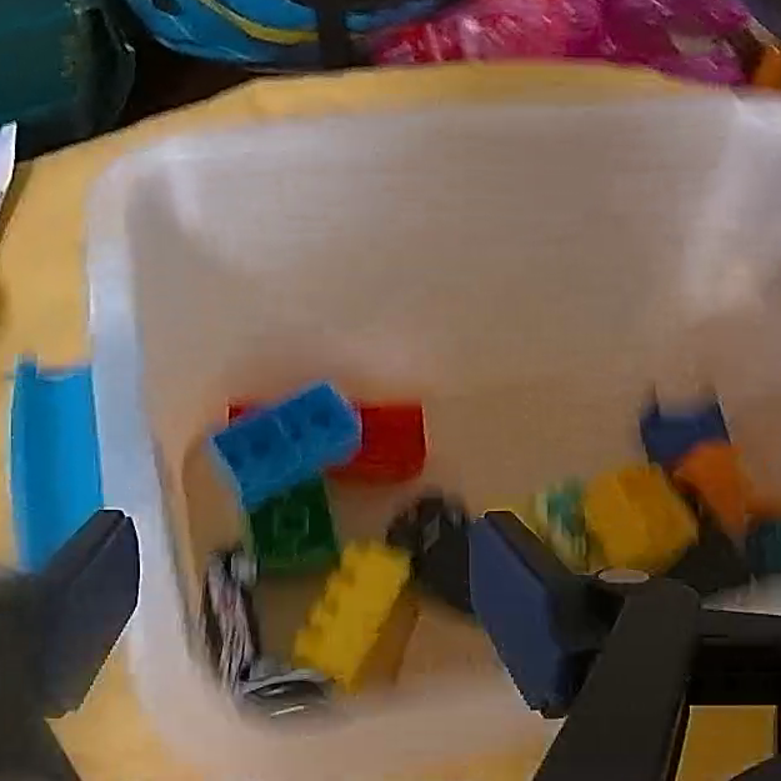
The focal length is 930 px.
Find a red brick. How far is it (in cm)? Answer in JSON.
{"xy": [388, 440], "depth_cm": 34.6}
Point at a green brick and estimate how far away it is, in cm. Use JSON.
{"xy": [290, 529], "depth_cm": 32.0}
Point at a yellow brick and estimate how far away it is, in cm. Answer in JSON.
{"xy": [354, 616], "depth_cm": 29.7}
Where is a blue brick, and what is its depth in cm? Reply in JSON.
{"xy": [286, 440], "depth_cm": 32.0}
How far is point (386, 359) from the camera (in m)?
0.358
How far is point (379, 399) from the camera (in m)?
0.372
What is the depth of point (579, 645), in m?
0.095
